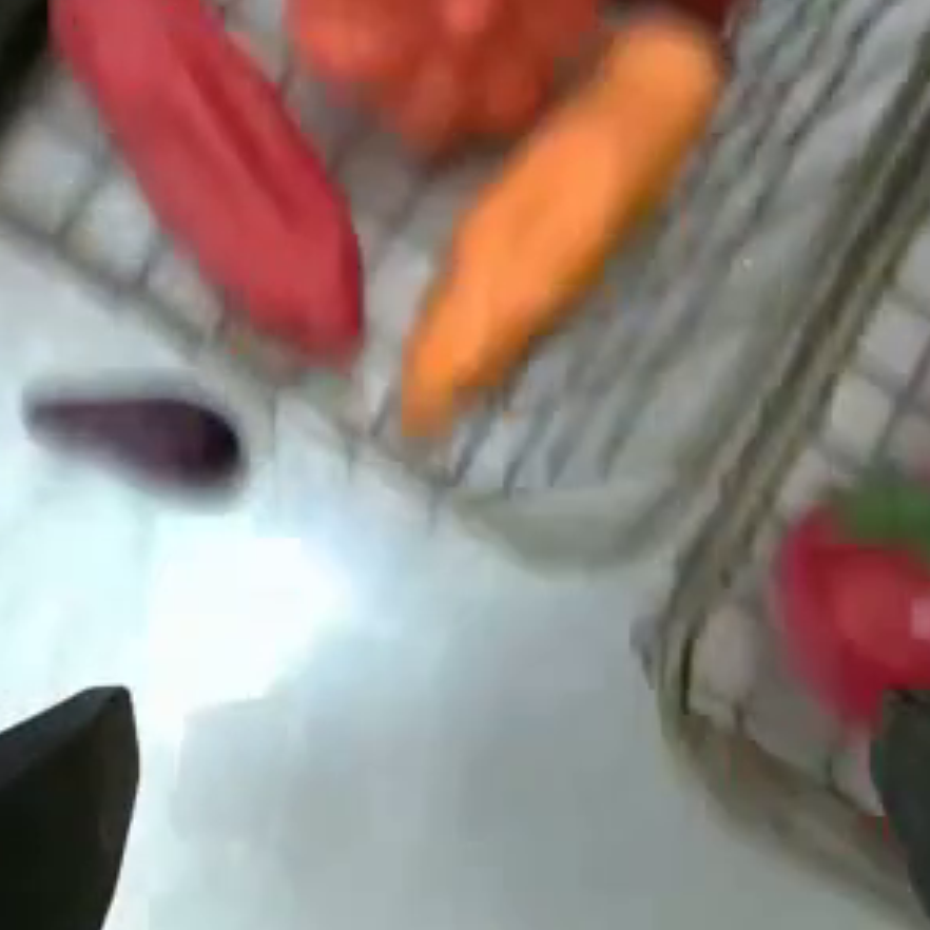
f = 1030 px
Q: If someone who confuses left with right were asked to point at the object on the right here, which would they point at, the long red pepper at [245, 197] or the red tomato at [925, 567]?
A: the long red pepper
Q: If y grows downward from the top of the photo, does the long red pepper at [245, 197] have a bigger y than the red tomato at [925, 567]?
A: no
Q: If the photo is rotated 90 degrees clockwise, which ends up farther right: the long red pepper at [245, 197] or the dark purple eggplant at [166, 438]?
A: the long red pepper
